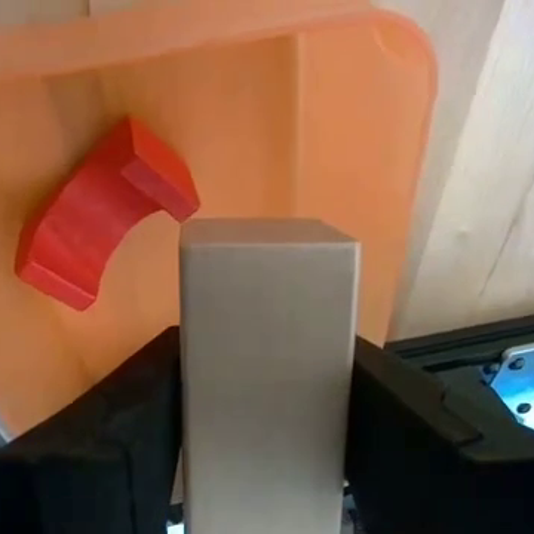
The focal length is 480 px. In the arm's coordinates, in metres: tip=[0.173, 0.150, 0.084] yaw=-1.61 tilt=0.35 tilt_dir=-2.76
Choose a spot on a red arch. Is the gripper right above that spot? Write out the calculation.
Red arch: pixel (104, 208)
Where the gripper would land: (261, 349)
Gap right in the image ≈ -0.039 m
Gap up in the image ≈ -0.007 m, ignoring height (the point only appears above the landing spot because of the viewpoint)
Image right, in the arm's axes = (cos(yaw), sin(yaw)) = (cos(-1.61), sin(-1.61)) = (-0.039, -0.999)
Image up, in the arm's axes = (-sin(yaw), cos(yaw)) = (0.999, -0.039)
Move = gap right * image right + gap up * image up = -0.039 * (-0.039, -0.999) + (-0.007) * (0.999, -0.039) = (-0.005, 0.039) m
Goal = tip + move = (0.173, 0.150) + (-0.005, 0.039) = (0.168, 0.189) m
Distance to move = sqrt((-0.005)^2 + 0.039^2) = 0.039 m
Lined up (within 0.02 m)? 0.039 >= 0.02, so no
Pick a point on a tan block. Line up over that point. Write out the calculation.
Tan block: pixel (269, 297)
Where the gripper would land: (261, 349)
Gap right in the image ≈ -0.003 m
Gap up in the image ≈ 0.029 m
Image right, in the arm's axes = (cos(yaw), sin(yaw)) = (cos(-1.61), sin(-1.61)) = (-0.039, -0.999)
Image up, in the arm's axes = (-sin(yaw), cos(yaw)) = (0.999, -0.039)
Move = gap right * image right + gap up * image up = -0.003 * (-0.039, -0.999) + 0.029 * (0.999, -0.039) = (0.029, 0.002) m
Goal = tip + move = (0.173, 0.150) + (0.029, 0.002) = (0.202, 0.152) m
Distance to move = sqrt(0.029^2 + 0.002^2) = 0.029 m
Lined up to begin with (within 0.02 m)? 0.029 >= 0.02, so no
